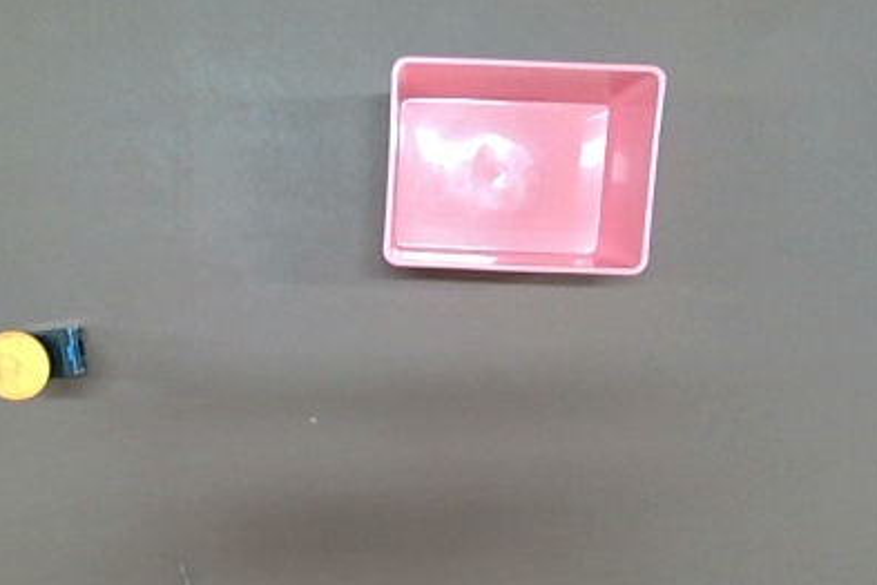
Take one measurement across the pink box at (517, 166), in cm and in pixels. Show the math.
Actual span ~ 15.0 cm
Endpoints: (388, 160), (654, 173)
Apparent span = sqrt((654 - 388)**2 + (173 - 160)**2) = 266 px
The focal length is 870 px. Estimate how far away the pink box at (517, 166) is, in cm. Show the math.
Depth = focal length * actual span / apparent span = 870 * 15.0 / 266 = 49.1 cm
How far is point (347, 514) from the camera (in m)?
0.574
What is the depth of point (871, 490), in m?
0.563
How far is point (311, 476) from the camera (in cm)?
56.9
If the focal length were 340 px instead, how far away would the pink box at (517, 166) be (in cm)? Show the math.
Depth = focal length * actual span / apparent span = 340 * 15.0 / 266 = 19.2 cm
